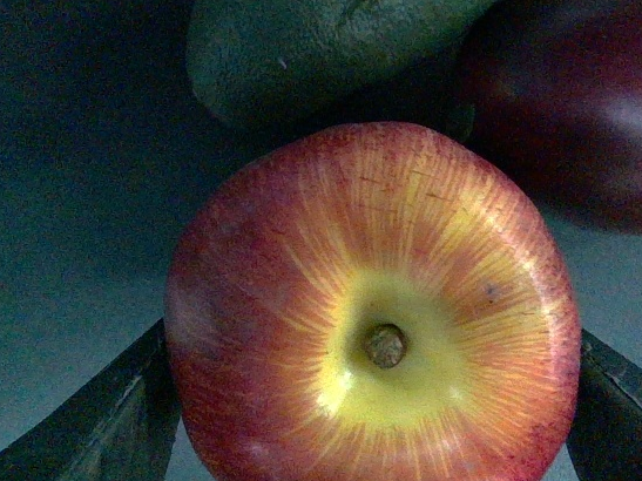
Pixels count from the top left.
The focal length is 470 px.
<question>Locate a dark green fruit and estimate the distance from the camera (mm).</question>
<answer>339,18, 93 millimetres</answer>
